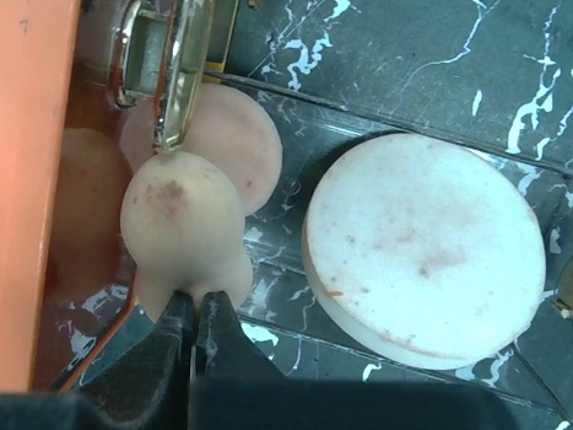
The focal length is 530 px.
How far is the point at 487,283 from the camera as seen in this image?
19.4cm

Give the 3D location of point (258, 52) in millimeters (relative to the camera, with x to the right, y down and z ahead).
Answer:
(-12, -68, 226)

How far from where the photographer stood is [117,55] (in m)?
0.11

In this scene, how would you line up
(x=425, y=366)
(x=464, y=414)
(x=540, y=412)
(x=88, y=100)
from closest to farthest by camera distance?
(x=464, y=414) < (x=88, y=100) < (x=425, y=366) < (x=540, y=412)

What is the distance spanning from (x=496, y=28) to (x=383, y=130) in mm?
56

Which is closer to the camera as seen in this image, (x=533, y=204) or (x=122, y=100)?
(x=122, y=100)

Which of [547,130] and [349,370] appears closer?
[547,130]

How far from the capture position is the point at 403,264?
0.19 m

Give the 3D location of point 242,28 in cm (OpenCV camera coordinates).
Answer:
(-1.9, -7.7, 22.4)

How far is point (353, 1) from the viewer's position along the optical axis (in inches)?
8.64

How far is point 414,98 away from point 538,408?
0.507 ft

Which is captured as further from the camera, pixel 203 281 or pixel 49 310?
pixel 203 281

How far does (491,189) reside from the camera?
0.686 ft

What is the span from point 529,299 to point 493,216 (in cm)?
3.2

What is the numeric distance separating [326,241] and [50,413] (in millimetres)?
164

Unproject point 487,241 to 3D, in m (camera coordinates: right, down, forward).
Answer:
(0.073, 0.010, 0.203)

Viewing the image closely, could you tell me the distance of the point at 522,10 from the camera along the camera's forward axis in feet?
0.71

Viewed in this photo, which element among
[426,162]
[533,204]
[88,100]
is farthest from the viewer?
[533,204]

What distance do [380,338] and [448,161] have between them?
0.244 feet

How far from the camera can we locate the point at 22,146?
0.292ft

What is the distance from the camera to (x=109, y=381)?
80 mm

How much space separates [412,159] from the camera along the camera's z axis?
208 mm
